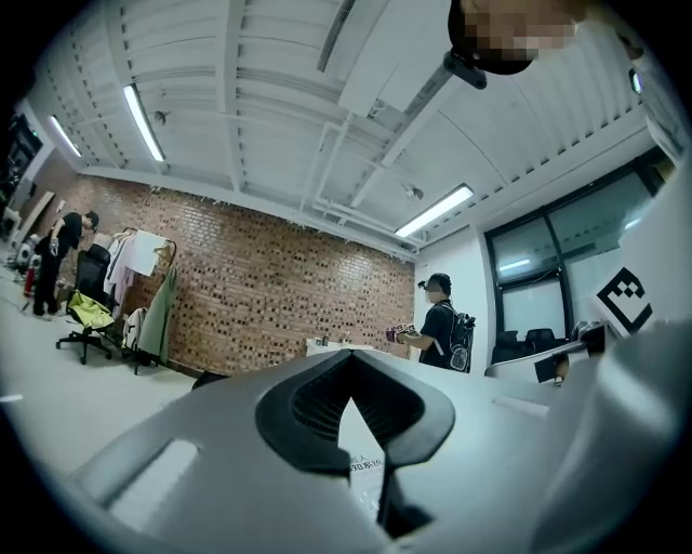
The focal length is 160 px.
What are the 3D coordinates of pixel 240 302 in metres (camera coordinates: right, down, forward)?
(-1.305, 0.351, 1.771)

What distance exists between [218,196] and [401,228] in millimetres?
2681

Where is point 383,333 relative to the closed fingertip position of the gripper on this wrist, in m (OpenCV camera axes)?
(0.553, 0.885, 2.311)

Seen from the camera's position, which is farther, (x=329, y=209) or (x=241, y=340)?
(x=329, y=209)

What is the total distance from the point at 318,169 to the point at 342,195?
0.521 meters

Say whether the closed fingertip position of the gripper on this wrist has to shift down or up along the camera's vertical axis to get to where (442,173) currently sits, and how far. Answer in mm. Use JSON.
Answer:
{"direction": "up", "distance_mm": 1226}

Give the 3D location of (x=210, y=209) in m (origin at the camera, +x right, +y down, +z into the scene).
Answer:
(-1.953, -0.920, 1.829)

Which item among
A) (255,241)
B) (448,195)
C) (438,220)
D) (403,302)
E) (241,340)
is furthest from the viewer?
(403,302)

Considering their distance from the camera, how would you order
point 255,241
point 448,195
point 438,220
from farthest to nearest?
point 438,220, point 255,241, point 448,195

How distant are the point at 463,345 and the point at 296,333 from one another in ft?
5.841

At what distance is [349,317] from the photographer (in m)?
2.276

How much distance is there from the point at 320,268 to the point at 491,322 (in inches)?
92.56

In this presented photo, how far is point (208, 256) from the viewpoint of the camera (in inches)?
67.49

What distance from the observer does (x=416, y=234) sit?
271.9 cm

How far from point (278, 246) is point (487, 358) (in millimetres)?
2965

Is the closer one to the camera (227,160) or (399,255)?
(227,160)

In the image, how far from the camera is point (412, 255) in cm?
286.7

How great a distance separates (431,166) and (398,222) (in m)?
1.106

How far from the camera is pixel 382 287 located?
8.603 ft

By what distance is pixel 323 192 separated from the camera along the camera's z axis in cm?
219.5

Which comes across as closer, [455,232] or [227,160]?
[227,160]

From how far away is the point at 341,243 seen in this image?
2.509 metres

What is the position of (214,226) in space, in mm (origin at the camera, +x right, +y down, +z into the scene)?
(-1810, -643, 1818)

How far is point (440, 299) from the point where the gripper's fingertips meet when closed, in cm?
126.3

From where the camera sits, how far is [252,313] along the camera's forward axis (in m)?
1.799

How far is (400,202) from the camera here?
2.155 meters

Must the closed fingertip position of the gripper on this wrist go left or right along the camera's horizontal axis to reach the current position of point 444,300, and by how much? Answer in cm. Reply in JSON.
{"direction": "right", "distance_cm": 72.9}
